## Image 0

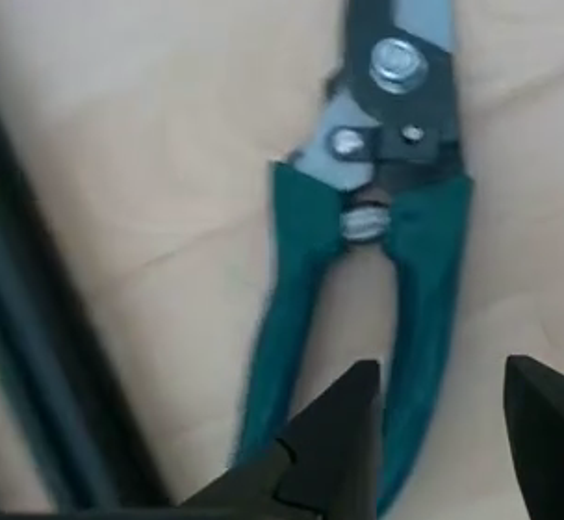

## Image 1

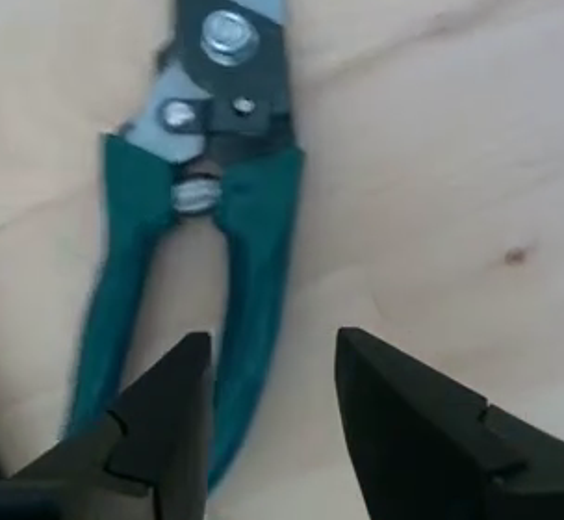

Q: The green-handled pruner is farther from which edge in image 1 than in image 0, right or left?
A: right
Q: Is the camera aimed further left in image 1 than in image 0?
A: no
